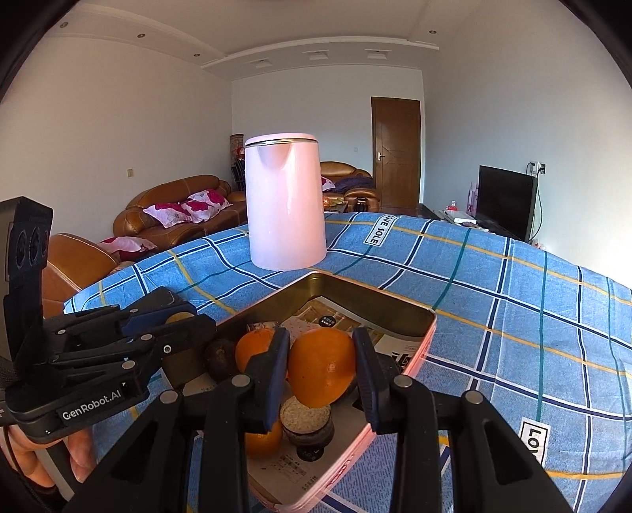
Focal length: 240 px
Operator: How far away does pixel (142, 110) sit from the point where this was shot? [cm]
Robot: 185.4 centimeters
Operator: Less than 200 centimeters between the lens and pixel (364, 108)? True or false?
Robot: False
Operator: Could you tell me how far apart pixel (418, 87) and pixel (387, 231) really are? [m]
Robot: 4.517 meters
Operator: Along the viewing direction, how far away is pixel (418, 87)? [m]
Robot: 3.120 meters
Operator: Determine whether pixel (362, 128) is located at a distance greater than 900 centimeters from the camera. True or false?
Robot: False
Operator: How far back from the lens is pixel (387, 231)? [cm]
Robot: 42.9 centimeters
